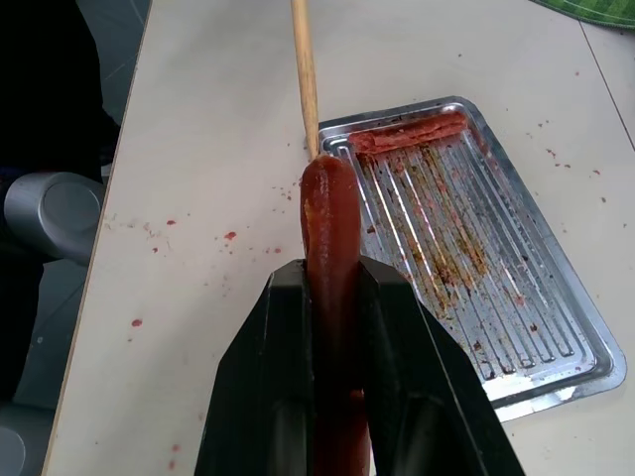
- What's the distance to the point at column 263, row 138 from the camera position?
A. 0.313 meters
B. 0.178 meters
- A.
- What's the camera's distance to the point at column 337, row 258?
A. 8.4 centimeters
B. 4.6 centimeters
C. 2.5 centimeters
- A.
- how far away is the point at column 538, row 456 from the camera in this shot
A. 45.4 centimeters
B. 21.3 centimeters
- B.
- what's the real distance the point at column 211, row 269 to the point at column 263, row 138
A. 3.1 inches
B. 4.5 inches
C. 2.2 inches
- B.
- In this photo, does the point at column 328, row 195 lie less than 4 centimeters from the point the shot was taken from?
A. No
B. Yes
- A.
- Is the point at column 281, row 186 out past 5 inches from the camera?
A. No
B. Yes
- B.
